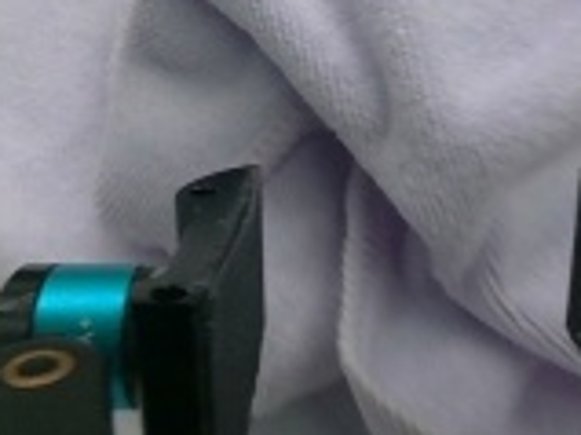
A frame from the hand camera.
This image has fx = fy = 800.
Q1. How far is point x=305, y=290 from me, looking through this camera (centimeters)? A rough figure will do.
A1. 14 cm

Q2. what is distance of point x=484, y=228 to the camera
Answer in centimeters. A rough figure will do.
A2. 12 cm

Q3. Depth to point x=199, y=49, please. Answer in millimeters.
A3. 136 mm

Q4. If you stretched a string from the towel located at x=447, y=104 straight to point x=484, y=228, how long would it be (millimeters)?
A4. 22 mm

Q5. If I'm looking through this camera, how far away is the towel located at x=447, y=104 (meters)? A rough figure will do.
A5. 0.11 m

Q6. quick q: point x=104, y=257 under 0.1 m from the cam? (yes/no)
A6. no

